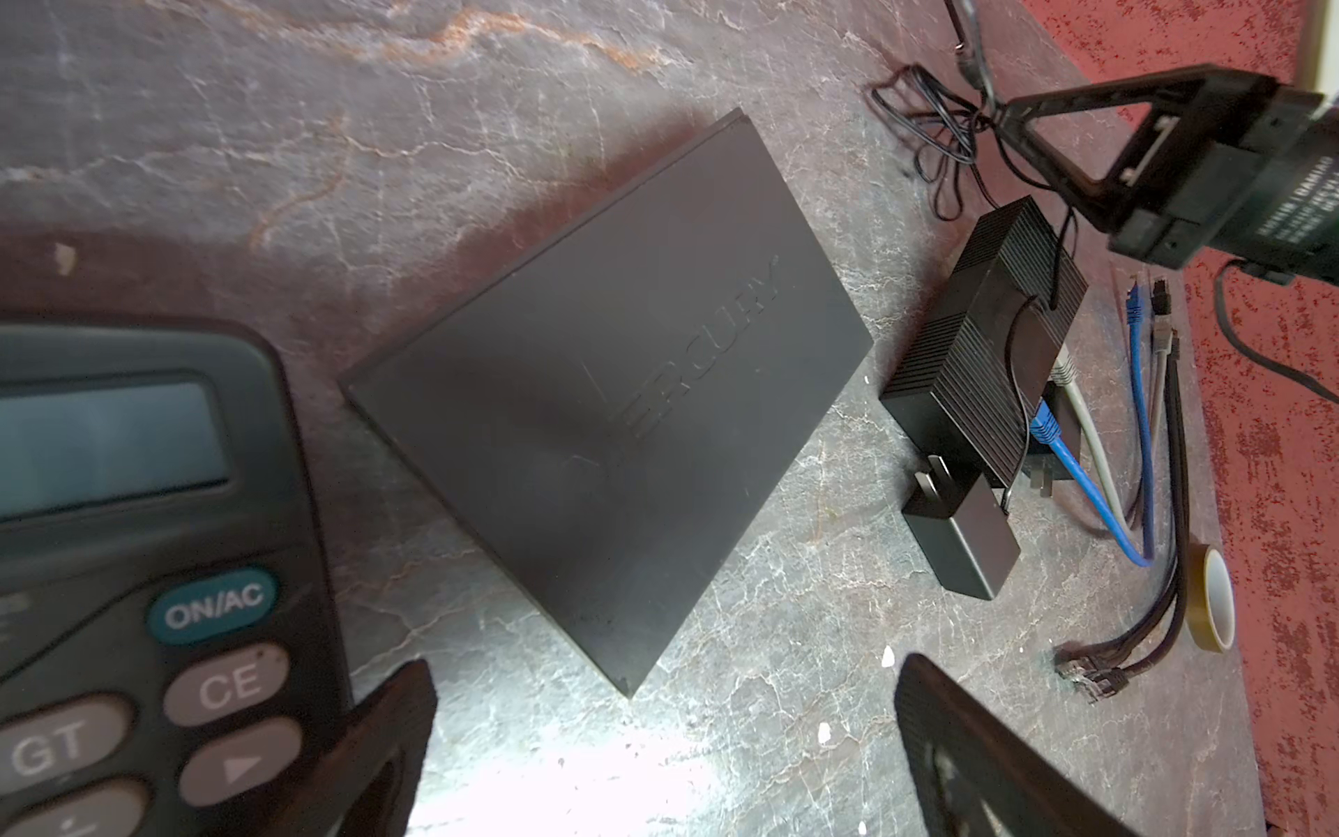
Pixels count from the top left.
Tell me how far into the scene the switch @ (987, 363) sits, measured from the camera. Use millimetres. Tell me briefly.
From the lens, the switch @ (987, 363) is about 237 millimetres away.

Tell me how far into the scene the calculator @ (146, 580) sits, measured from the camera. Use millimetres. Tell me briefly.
From the lens, the calculator @ (146, 580) is about 81 millimetres away.

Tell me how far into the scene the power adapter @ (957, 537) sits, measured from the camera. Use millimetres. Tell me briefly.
From the lens, the power adapter @ (957, 537) is about 214 millimetres away.

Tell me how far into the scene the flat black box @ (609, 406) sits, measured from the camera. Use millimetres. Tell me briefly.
From the lens, the flat black box @ (609, 406) is about 132 millimetres away.

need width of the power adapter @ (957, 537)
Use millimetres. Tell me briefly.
The span of the power adapter @ (957, 537) from edge to edge is 41 millimetres.

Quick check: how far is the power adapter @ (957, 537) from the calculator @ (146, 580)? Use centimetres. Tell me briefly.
Going straight from the power adapter @ (957, 537) to the calculator @ (146, 580) covers 26.0 centimetres.

